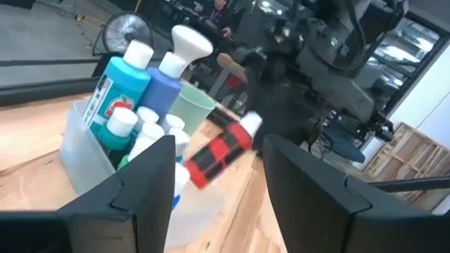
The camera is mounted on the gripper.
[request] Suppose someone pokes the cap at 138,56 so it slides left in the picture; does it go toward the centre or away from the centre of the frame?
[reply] away from the centre
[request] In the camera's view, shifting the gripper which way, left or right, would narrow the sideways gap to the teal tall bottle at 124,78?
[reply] left
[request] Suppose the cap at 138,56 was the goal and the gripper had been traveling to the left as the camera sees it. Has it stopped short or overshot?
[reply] stopped short
